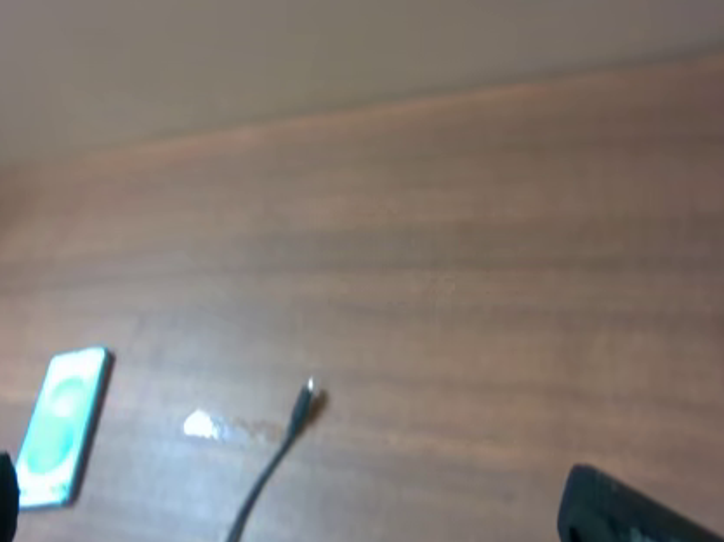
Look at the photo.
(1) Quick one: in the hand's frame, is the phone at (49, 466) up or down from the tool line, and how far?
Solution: 26.0 centimeters down
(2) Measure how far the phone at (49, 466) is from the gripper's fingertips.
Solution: 43.6 centimeters
